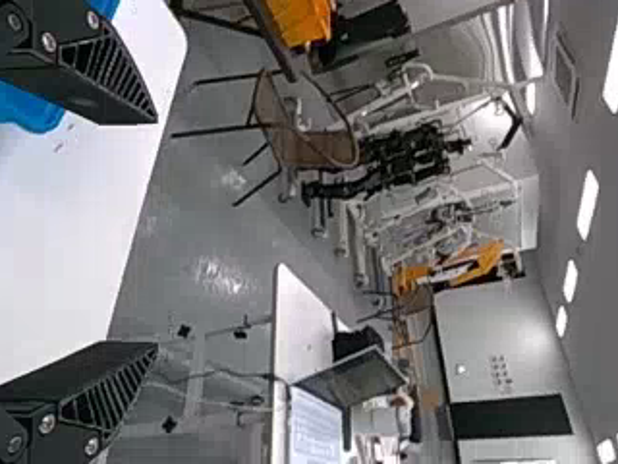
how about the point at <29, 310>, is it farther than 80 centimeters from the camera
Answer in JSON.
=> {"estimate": false}
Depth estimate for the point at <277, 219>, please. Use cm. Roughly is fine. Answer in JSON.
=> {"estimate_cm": 296}
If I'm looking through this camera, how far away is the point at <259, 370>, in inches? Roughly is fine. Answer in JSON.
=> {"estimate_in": 89}
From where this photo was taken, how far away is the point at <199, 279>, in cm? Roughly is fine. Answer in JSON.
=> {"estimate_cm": 200}
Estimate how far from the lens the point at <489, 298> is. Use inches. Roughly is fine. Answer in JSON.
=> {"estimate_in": 289}
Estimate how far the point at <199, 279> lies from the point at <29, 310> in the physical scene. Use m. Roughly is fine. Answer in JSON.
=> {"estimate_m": 1.60}
